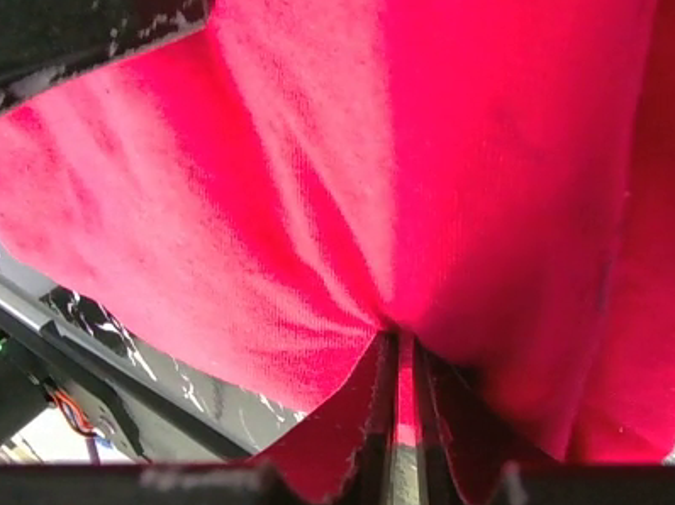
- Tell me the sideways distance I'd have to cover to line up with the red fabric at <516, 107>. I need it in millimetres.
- Right: 16 millimetres
